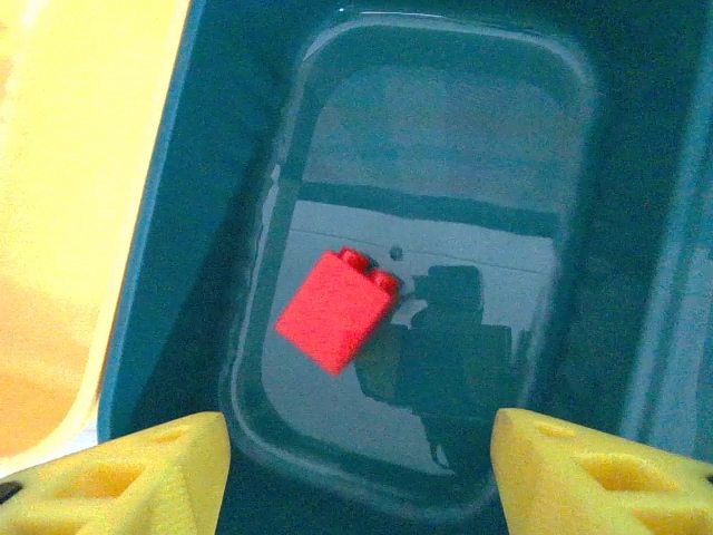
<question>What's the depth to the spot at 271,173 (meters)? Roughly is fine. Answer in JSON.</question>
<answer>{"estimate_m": 0.21}</answer>
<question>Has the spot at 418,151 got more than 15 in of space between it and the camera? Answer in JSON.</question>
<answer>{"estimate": false}</answer>
